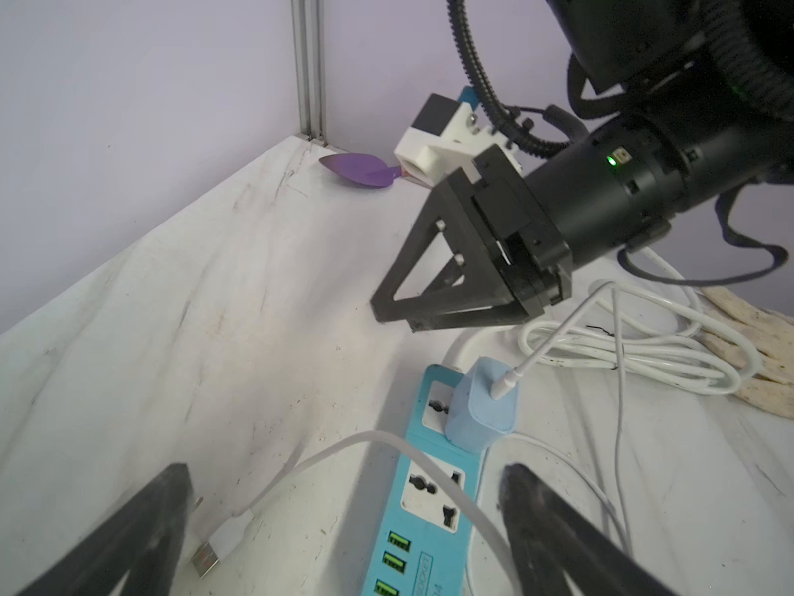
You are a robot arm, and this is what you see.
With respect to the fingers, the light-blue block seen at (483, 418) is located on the right.
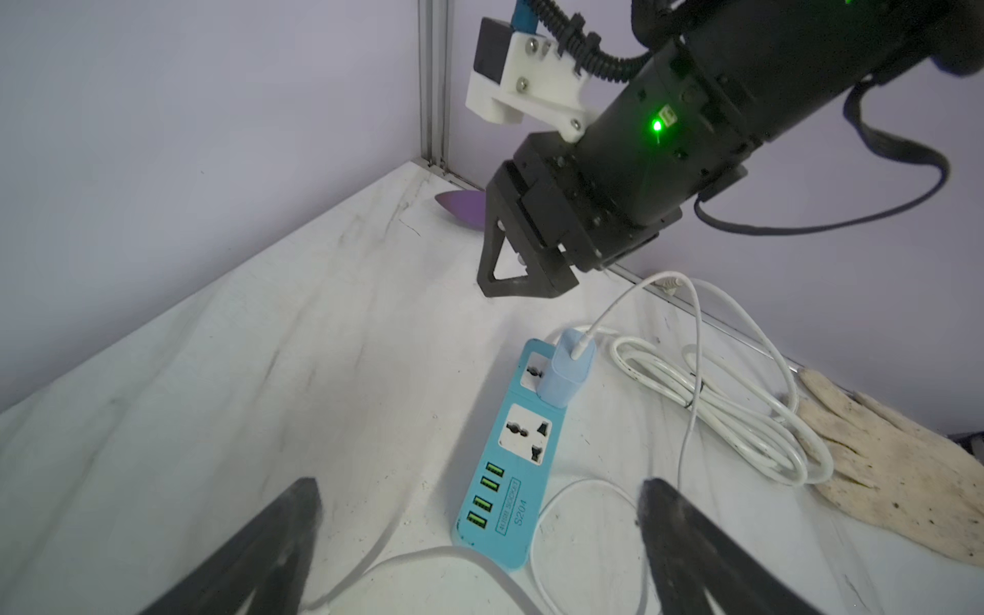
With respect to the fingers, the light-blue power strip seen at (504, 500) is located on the right.
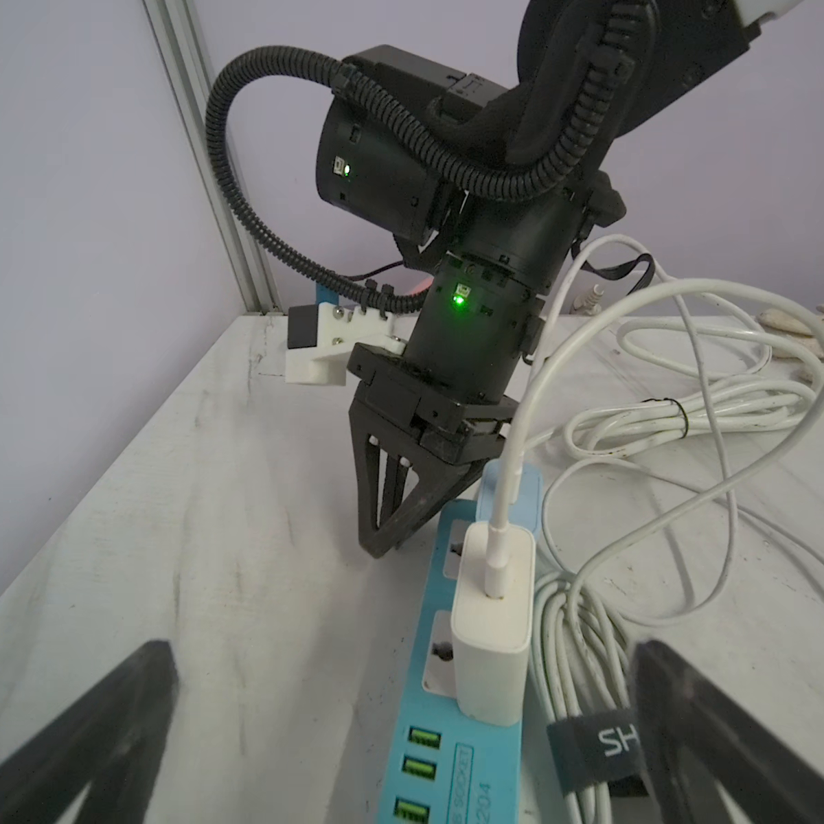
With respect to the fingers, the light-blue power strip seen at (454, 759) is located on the right.
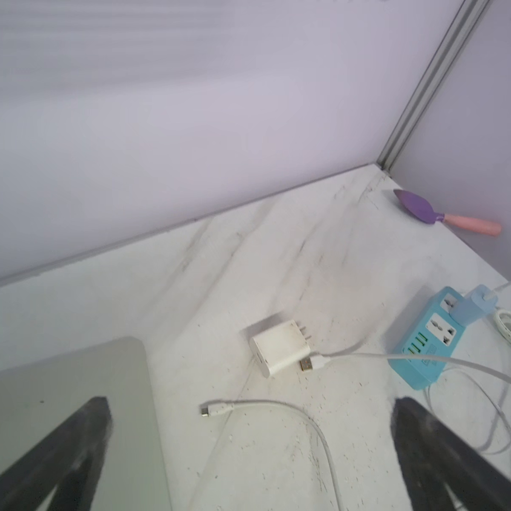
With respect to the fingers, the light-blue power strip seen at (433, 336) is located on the right.
